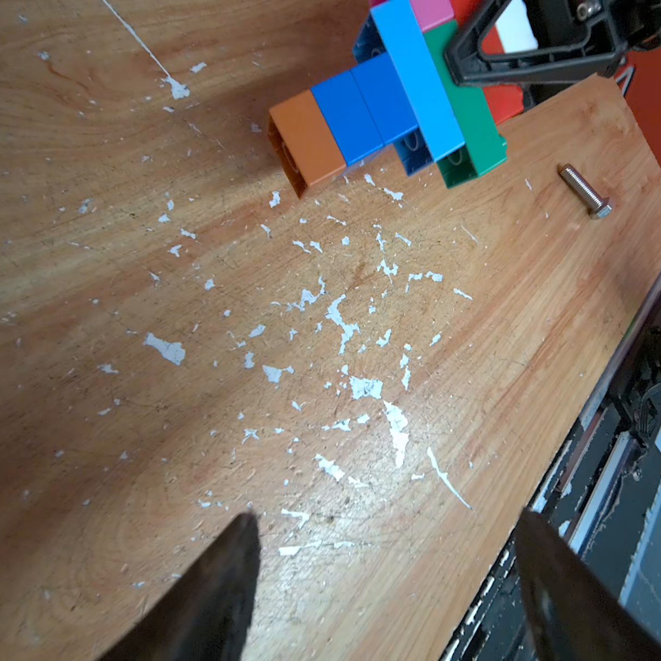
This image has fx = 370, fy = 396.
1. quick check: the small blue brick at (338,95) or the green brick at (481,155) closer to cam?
The small blue brick
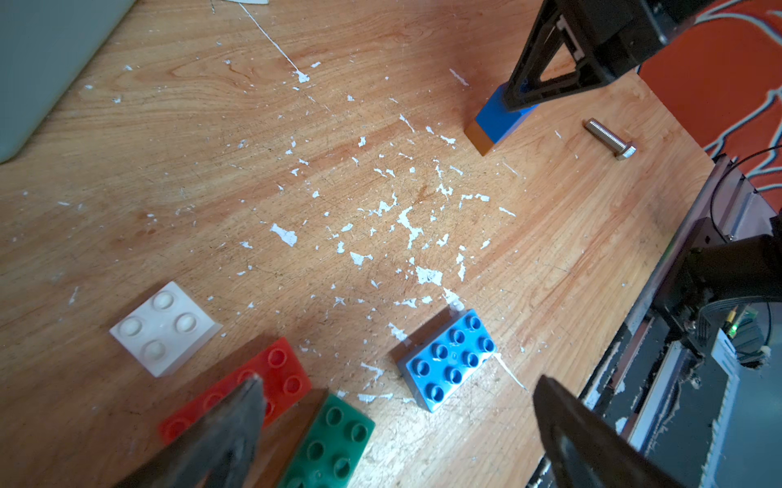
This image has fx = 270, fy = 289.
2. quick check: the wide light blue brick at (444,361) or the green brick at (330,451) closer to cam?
The green brick
